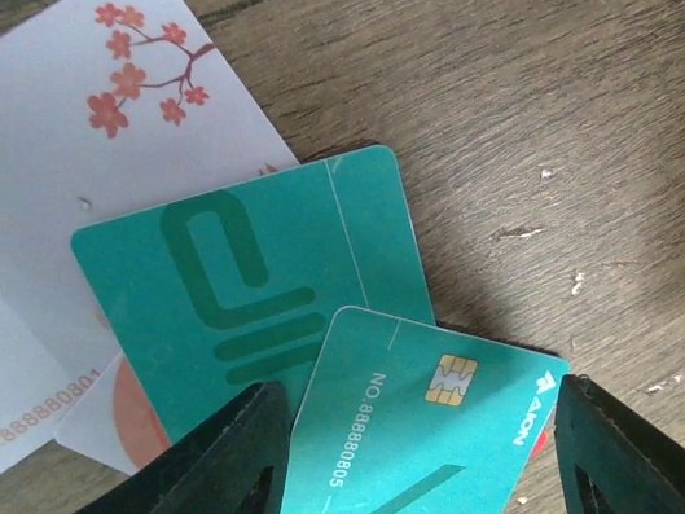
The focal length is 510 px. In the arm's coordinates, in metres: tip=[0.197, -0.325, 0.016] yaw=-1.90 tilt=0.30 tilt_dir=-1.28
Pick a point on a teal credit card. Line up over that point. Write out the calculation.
Teal credit card: at (421, 421)
Where the gripper would land: (412, 386)
Gap right in the picture ≈ 0.002 m
Gap up in the picture ≈ -0.009 m
Picture right, in the arm's axes = (cos(yaw), sin(yaw)) = (cos(-1.90), sin(-1.90)) = (-0.323, -0.946)
Picture up, in the arm's axes = (-sin(yaw), cos(yaw)) = (0.946, -0.323)
Move = gap right * picture right + gap up * picture up = 0.002 * (-0.323, -0.946) + (-0.009) * (0.946, -0.323) = (-0.009, 0.001) m
Target = tip + move = (0.197, -0.325) + (-0.009, 0.001) = (0.188, -0.324) m
Length of the move = sqrt((-0.009)^2 + 0.001^2) = 0.009 m
Already lined up (within 0.02 m)? 0.009 < 0.02, so yes
